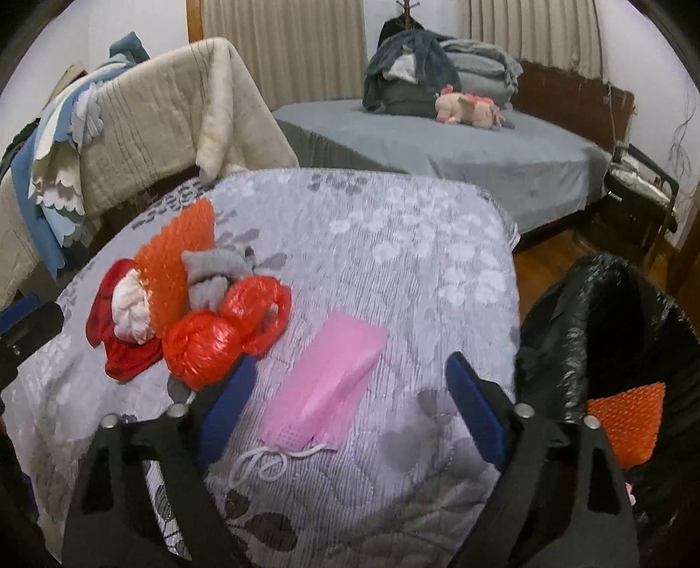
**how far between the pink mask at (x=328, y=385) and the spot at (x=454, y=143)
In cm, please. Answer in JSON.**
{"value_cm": 75.5}

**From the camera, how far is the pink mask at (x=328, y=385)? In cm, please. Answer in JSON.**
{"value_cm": 12.9}

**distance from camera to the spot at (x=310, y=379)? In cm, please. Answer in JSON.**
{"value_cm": 13.2}

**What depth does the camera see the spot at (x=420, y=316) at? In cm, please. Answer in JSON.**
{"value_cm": 17.7}

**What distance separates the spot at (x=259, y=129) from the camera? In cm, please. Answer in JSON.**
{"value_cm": 48.2}

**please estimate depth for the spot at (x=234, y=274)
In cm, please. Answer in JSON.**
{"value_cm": 17.4}

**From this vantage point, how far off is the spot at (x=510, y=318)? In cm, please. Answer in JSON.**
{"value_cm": 16.5}

